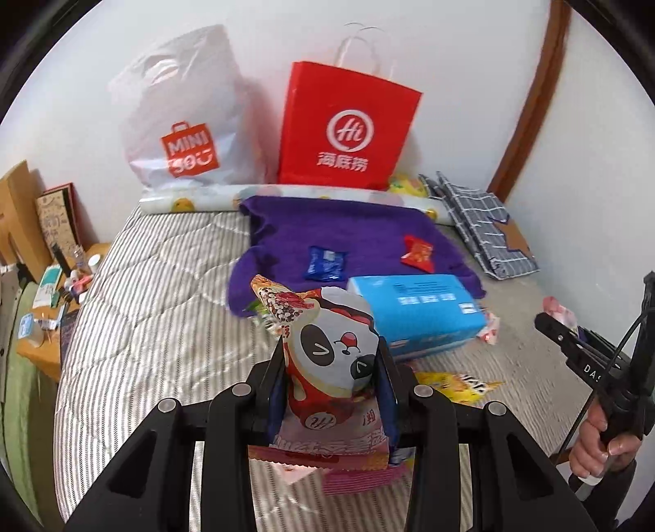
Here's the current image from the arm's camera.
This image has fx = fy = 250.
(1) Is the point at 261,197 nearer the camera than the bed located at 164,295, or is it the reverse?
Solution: The bed located at 164,295
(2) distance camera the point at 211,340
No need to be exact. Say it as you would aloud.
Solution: Twenty-three centimetres
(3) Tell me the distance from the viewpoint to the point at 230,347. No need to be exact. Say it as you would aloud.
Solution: Twenty-three centimetres
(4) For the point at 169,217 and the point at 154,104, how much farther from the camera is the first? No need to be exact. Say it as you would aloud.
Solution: Twelve centimetres
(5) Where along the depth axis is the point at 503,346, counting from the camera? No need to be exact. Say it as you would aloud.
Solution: Thirty-one centimetres
